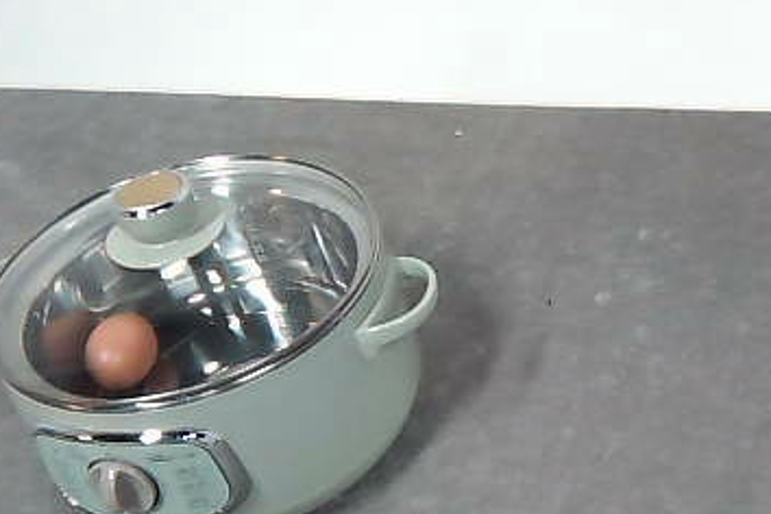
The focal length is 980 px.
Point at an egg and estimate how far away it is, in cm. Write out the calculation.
Location: (118, 349)
Opposite edges: (93, 380), (150, 323)
Span in pixels = sqrt((150 - 93)^2 + (380 - 323)^2) = 81 px
Physical span ≈ 5.0 cm
Depth = focal length * physical span / span in pixels = 980 * 5.0 / 81 = 60.5 cm
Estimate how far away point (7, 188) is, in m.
0.934
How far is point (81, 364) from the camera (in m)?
0.624
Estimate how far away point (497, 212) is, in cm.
82.0
